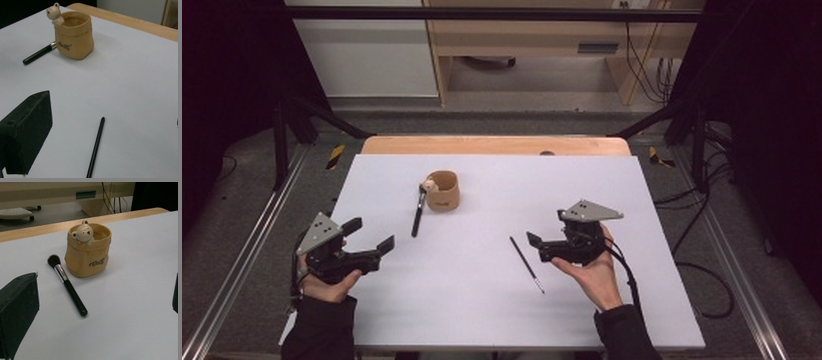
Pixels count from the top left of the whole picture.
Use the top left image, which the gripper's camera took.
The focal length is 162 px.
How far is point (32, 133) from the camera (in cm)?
7.5
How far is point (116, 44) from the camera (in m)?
0.39
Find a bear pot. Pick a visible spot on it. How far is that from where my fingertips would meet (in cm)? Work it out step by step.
Where the fingertips would meet: at (113, 98), depth ≈ 11.2 cm
Bear pot: at (74, 35), depth ≈ 30.8 cm
Ahead = object depth - fingertip depth = 30.8 - 11.2 = 19.6 cm
Right of the fingertips ≈ -5.9 cm
Down from the fingertips ≈ -10.9 cm
Distance = sqrt(ahead^2 + right^2 + down^2) = sqrt(19.6^2 + (-5.9)^2 + (-10.9)^2) = 23.2 cm
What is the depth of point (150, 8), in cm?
137.5
